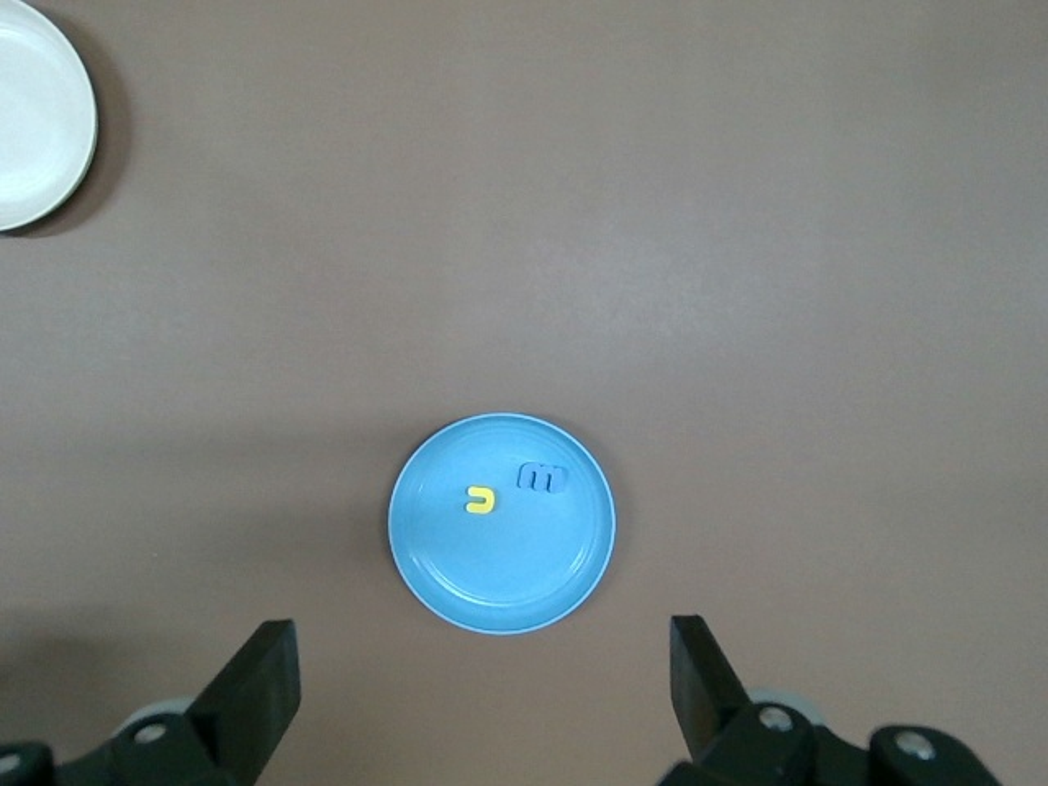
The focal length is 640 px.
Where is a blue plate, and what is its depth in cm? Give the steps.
Position in the image: (500, 508)
Endpoints: (388, 523), (614, 523)
Size in the image = 614 - 388 = 226 px
True size: about 19.8 cm
Distance from the camera = focal length * true size / size in the image = 640 * 19.8 / 226 = 56.1 cm
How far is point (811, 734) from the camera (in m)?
0.101
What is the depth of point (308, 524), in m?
0.577
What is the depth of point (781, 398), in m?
0.570
